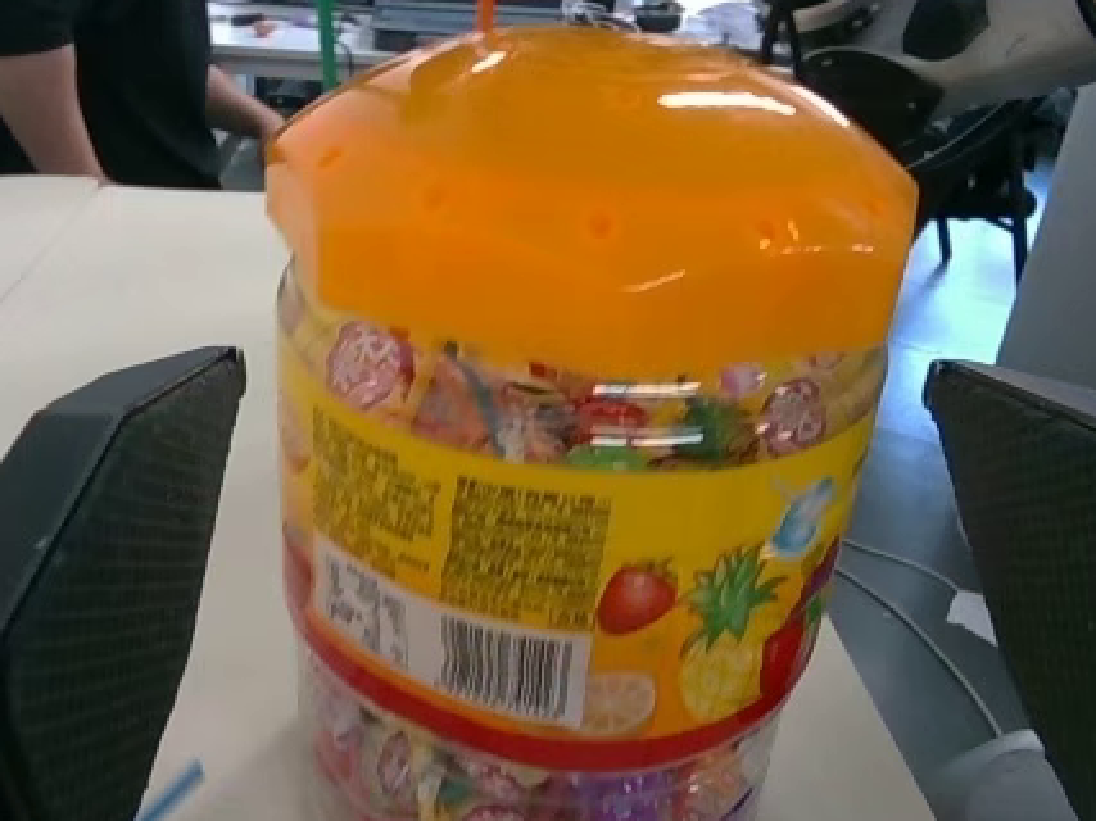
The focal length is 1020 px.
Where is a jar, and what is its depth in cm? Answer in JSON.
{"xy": [591, 288], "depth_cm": 16.1}
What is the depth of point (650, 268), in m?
0.161
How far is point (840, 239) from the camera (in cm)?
17.2
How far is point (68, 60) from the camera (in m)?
0.984
